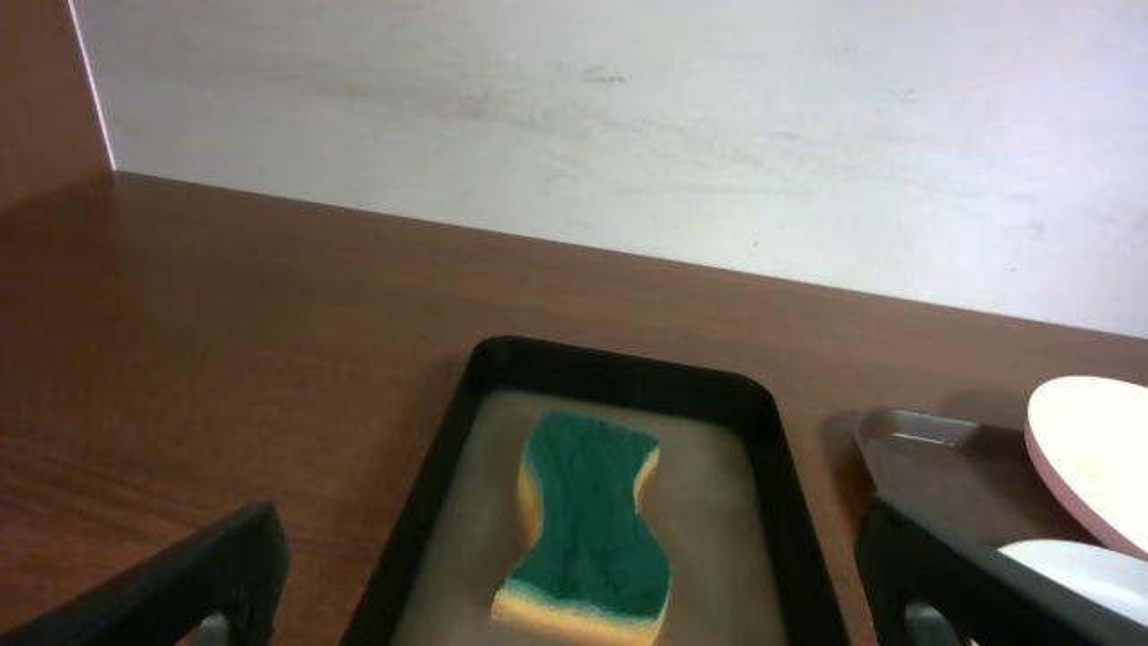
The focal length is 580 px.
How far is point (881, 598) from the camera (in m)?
0.089
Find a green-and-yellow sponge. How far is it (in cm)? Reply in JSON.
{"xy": [583, 593], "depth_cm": 23.4}
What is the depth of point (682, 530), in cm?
30.5
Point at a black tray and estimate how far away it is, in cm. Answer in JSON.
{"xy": [515, 365], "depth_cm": 37.6}
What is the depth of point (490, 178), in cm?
60.5
